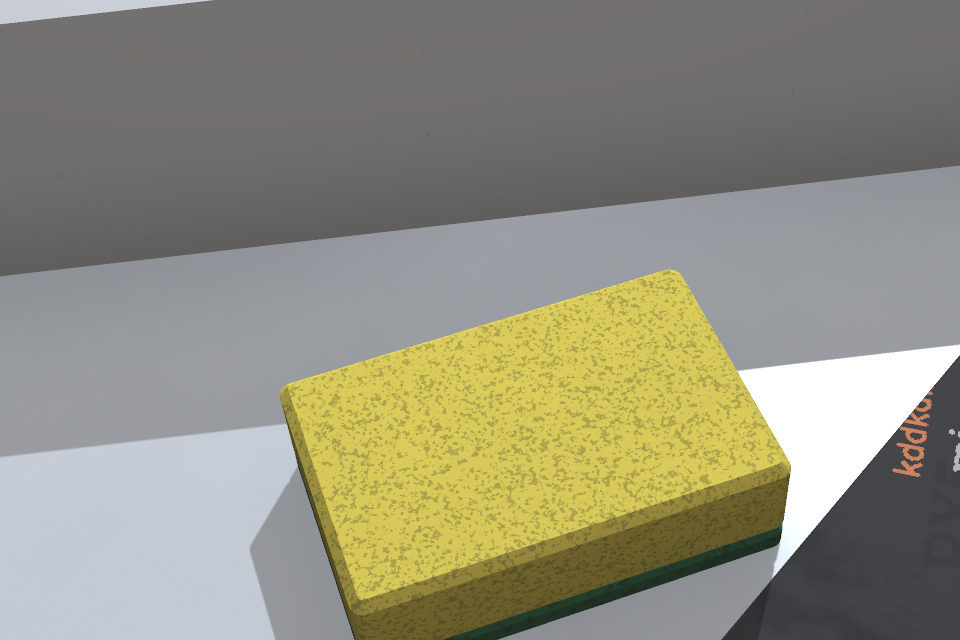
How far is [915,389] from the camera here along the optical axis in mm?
351

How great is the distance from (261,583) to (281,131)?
0.103 meters

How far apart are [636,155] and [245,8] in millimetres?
100

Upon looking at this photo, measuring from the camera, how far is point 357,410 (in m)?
0.323

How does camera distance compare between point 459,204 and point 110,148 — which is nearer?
point 110,148

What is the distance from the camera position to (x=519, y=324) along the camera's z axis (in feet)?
1.098

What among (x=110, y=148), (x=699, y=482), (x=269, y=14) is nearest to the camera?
(x=699, y=482)

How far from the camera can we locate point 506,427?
31.8 centimetres

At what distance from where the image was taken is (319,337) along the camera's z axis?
372mm

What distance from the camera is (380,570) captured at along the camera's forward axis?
29.8 centimetres

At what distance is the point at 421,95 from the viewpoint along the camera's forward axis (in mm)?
361

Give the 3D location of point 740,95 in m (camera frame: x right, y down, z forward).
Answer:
(0.060, -0.052, 0.370)

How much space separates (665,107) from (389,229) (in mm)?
74

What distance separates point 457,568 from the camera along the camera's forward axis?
0.297 meters

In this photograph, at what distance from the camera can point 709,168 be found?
38.7cm

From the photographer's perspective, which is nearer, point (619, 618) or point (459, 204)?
point (619, 618)

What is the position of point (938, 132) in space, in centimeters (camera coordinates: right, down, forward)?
(11.0, -4.5, 38.5)

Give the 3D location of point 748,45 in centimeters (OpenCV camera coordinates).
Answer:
(6.0, -6.1, 35.9)

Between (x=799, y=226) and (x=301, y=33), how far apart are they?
0.128 meters

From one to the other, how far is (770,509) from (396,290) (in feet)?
0.360

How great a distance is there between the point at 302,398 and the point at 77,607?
0.064m

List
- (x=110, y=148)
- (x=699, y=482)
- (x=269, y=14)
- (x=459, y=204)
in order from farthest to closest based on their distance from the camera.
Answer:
1. (x=459, y=204)
2. (x=110, y=148)
3. (x=269, y=14)
4. (x=699, y=482)

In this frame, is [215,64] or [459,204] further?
[459,204]
